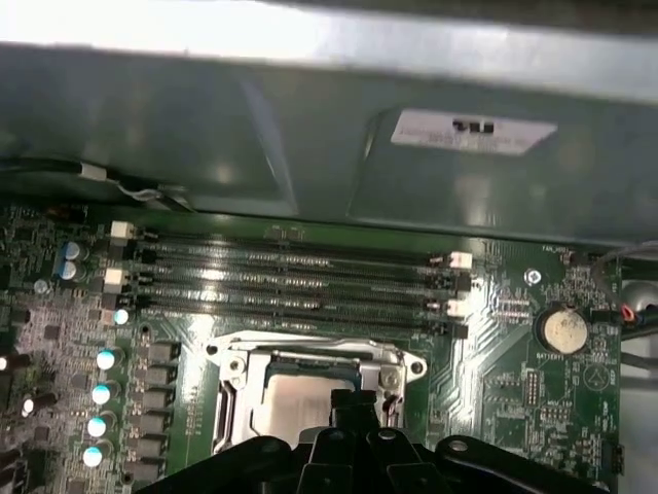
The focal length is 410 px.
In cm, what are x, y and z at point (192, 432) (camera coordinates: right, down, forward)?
(-6.0, 8.2, 18.3)

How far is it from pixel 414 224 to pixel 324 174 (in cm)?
7.7

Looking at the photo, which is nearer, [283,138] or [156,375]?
[283,138]

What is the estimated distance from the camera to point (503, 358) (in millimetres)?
188

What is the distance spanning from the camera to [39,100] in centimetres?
9.2

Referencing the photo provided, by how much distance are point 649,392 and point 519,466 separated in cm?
15.6

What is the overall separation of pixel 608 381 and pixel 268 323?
0.525 ft

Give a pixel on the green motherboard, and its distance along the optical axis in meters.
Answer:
(504, 371), 0.188 meters

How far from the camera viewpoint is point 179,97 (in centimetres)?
8.2

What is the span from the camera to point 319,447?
0.107 metres

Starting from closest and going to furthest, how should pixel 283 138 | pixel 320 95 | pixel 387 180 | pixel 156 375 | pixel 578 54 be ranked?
pixel 578 54 < pixel 320 95 < pixel 283 138 < pixel 387 180 < pixel 156 375

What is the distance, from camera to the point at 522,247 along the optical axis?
7.62 inches

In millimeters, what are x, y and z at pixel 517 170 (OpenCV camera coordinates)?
(49, -21, 104)

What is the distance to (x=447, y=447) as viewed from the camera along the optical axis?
10.8 cm

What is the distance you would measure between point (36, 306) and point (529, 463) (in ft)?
0.676

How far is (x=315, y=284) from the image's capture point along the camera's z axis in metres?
0.189

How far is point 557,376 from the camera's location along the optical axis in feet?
0.616
